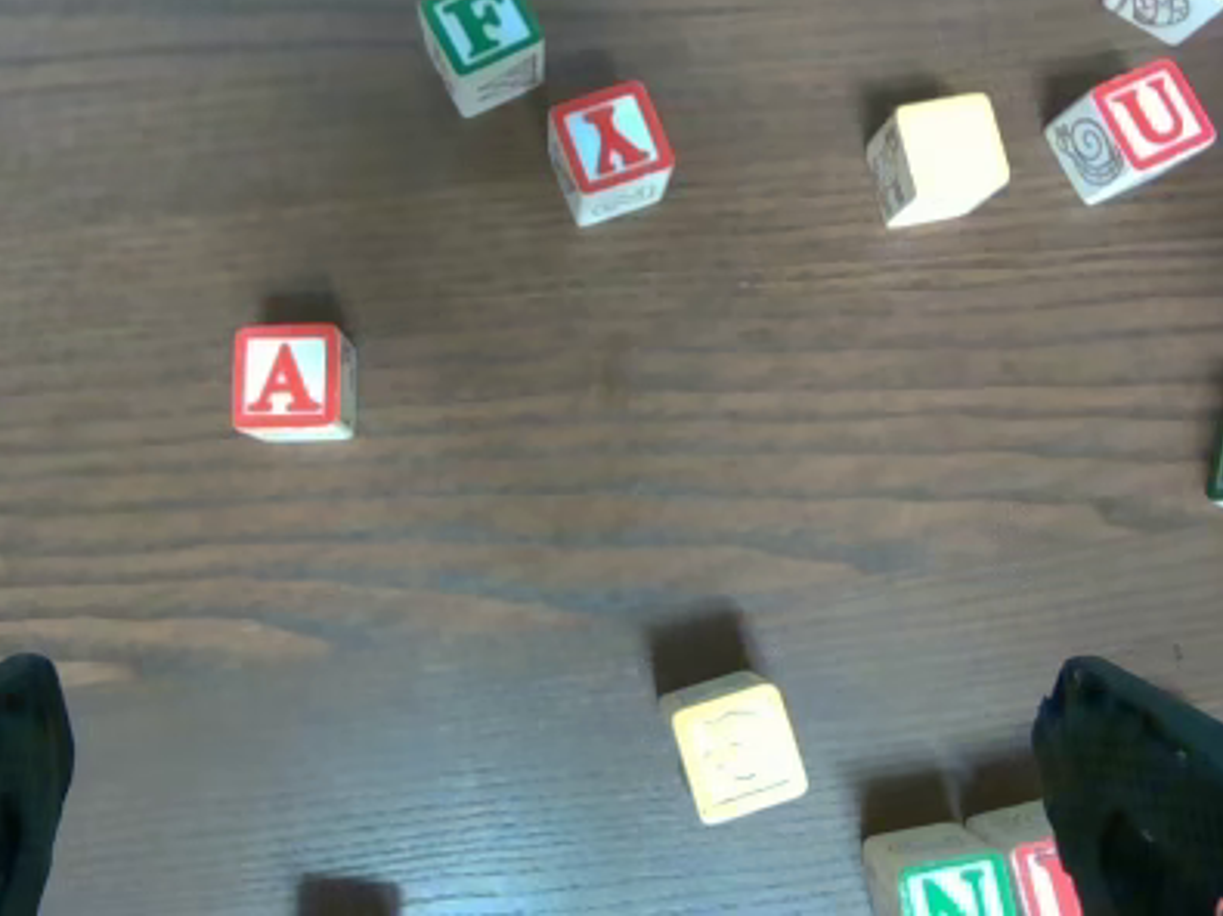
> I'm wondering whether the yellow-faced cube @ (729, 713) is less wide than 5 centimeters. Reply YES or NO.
YES
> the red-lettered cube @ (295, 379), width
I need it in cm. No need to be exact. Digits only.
3
